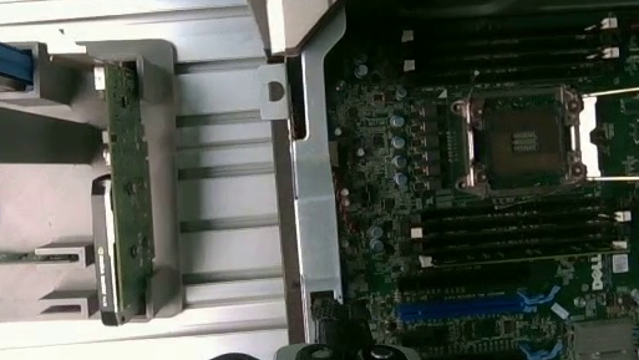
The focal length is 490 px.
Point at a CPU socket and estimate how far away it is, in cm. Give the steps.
Position in the image: (521, 140)
Opposite edges: (465, 145), (578, 138)
Apparent span = sqrt((578 - 465)**2 + (145 - 138)**2) = 113 px
Actual span ~ 8.3 cm
Depth = focal length * actual span / apparent span = 490 * 8.3 / 113 = 36.0 cm
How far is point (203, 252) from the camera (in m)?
0.371
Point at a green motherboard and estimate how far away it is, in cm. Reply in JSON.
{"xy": [523, 171], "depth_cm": 35.3}
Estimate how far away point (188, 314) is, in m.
0.371
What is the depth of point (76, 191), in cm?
36.3
